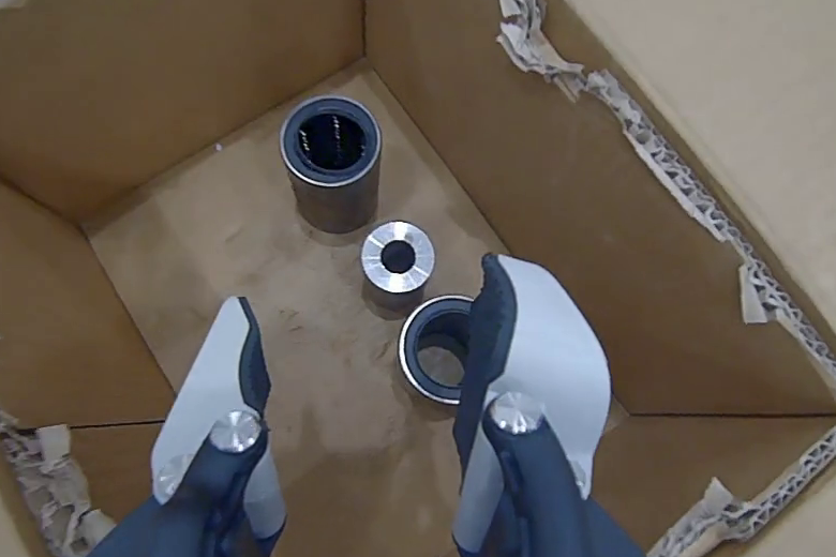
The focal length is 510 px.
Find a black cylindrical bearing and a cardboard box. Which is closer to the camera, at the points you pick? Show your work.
Black cylindrical bearing: at (331, 139), depth: about 28.1 cm
Cardboard box: at (788, 159), depth: about 15.7 cm
Comparison: 15.7 < 28.1
Closer to the camera: cardboard box
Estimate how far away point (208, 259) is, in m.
0.312
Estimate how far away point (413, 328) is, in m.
0.237
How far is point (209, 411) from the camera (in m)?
0.094
